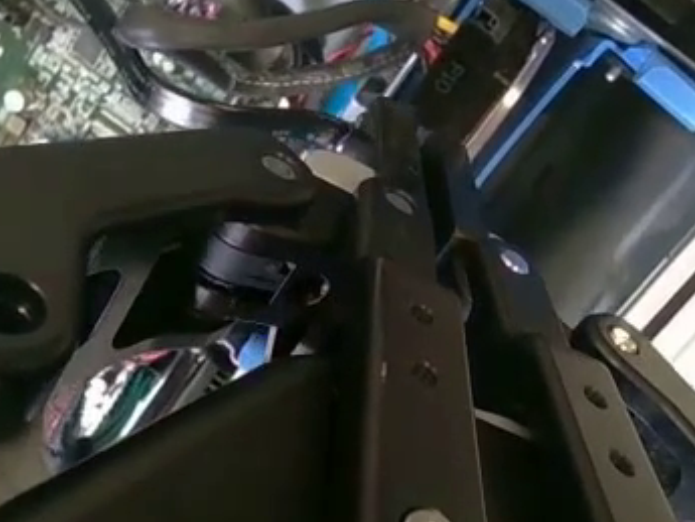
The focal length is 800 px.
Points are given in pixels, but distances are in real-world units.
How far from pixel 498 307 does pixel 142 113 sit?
0.793 feet

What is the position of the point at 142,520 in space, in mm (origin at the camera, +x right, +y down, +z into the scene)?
(-16, 21, 67)

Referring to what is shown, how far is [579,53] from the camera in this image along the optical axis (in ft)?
0.615

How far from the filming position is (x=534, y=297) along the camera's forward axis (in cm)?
11.8

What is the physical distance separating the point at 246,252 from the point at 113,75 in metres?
0.236

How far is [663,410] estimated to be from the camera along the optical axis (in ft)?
0.344

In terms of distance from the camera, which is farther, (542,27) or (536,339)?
(542,27)

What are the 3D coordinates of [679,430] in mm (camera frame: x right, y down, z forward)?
(43, 22, 103)

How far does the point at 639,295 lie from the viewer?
0.165 meters

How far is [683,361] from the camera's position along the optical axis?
1.109 ft

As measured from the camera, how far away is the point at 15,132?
331 millimetres

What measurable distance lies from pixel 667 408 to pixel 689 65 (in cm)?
8.2

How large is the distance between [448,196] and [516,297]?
0.027 m

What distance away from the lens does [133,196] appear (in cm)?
9.3

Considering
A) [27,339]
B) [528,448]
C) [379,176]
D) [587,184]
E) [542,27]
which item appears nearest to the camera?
[27,339]

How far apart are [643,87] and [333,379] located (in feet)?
0.333

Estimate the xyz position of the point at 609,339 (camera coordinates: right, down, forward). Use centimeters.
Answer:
(3.7, 1.1, 11.2)

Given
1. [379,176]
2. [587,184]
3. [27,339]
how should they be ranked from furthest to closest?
[587,184]
[379,176]
[27,339]

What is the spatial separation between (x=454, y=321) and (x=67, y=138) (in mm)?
273

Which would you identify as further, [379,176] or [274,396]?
[379,176]

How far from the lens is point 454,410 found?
0.083 meters

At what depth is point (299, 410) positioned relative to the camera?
3.32 inches

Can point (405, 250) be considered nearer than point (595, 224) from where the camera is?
Yes
